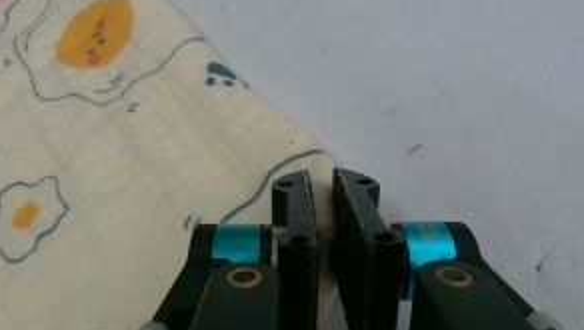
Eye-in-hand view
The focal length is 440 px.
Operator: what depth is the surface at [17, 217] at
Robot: 0.139m or so.
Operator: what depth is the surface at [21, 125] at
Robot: 0.161m or so.
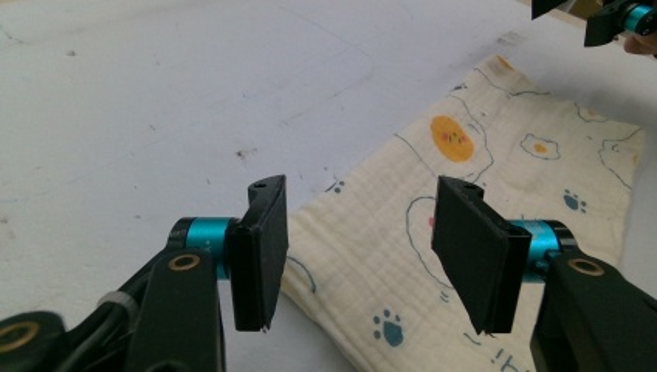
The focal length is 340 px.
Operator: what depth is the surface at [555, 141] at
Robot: 0.270m or so.
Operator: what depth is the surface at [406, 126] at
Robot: 0.245m or so.
